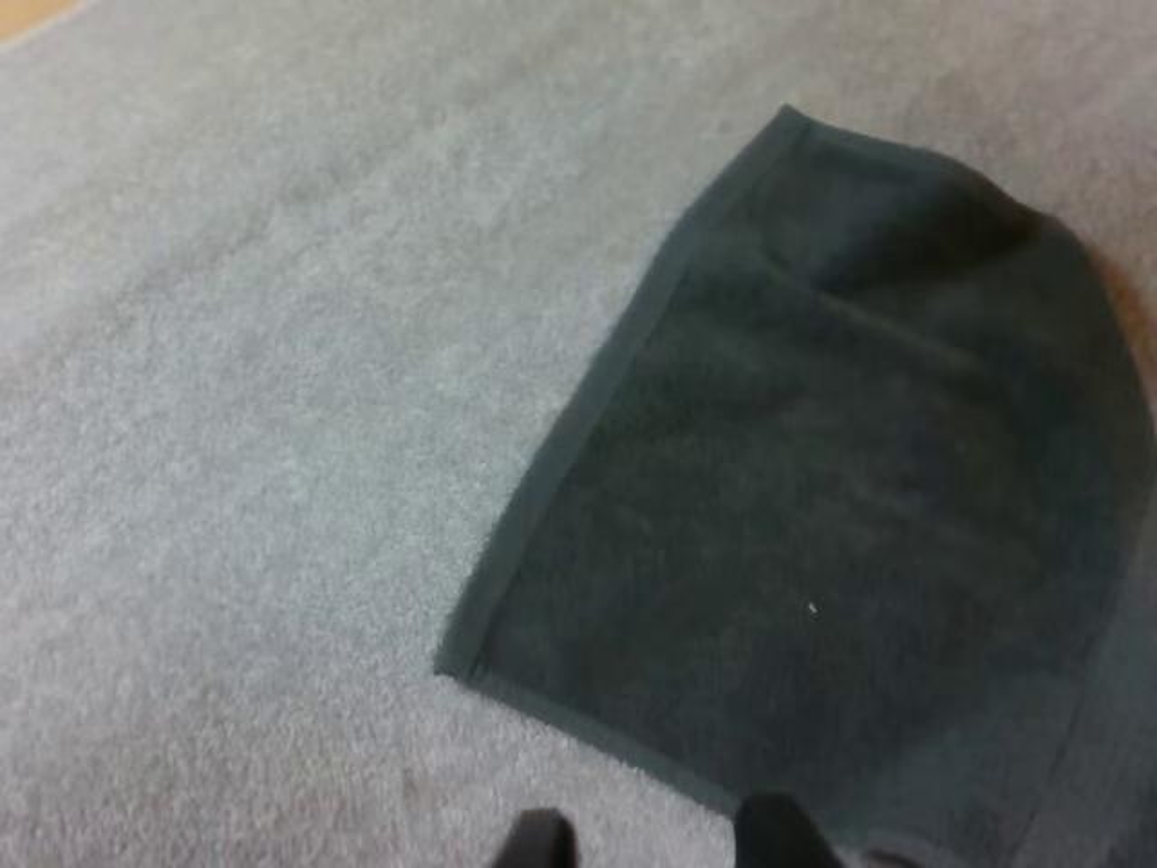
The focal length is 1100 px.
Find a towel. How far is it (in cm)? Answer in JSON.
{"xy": [850, 490], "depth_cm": 37.2}
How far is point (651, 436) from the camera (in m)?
0.367
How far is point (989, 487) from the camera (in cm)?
37.7
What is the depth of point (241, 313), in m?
0.355
